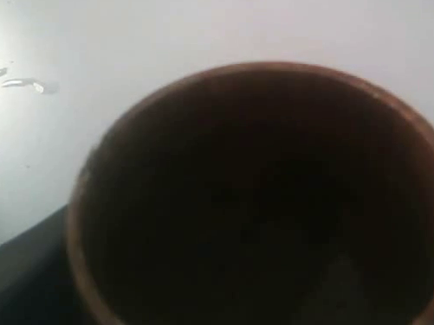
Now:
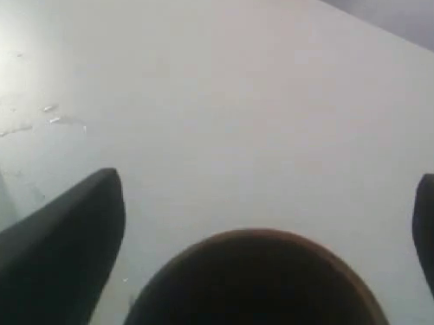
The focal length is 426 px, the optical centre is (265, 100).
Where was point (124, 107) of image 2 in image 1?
[79, 65]
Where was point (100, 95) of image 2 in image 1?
[52, 56]
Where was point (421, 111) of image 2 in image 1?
[391, 39]
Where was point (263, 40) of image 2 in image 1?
out of view
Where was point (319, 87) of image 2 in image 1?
[285, 27]
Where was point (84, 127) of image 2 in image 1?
[37, 88]
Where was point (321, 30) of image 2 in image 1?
out of view
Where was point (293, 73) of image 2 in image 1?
[257, 16]
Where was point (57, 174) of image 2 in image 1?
[10, 135]
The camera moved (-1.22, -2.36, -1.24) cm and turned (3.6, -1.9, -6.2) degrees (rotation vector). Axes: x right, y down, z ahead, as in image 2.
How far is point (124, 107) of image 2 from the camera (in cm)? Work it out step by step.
Match in image 1: (79, 65)
Lens distortion: small
Without the rotation = (79, 65) rotated by (-3.6, 1.9, 6.2) degrees = (100, 73)
Disparity in y = 73 - 107 = -34 px
Pixels from centre = 73 - 100 = -27 px
Depth = (focal length * move down - pixels from centre * move ahead) / disparity = (426 * (-2.36) - (-27) * (-1.24)) / (-34) = (-1005.36 - 33.48) / (-34) = -1038.84 / (-34) = 30.6 cm
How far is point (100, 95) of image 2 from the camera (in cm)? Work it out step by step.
Match in image 1: (52, 56)
Lens distortion: small
Without the rotation = (52, 56) rotated by (-3.6, 1.9, 6.2) degrees = (75, 62)
Disparity in y = 62 - 95 = -33 px
Pixels from centre = 62 - 100 = -38 px
Depth = (focal length * move down - pixels from centre * move ahead) / disparity = (426 * (-2.36) - (-38) * (-1.24)) / (-33) = (-1005.36 - 47.12) / (-33) = -1052.48 / (-33) = 31.9 cm
